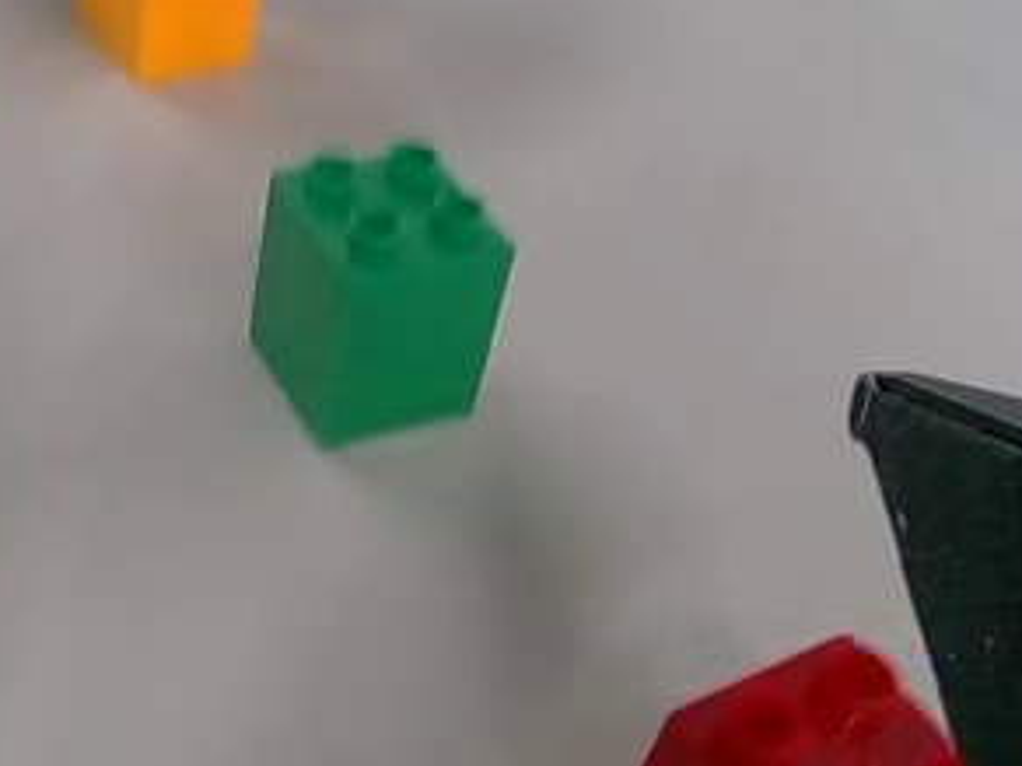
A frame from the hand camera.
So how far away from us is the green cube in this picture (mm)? 217 millimetres.
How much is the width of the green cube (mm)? 43 millimetres.
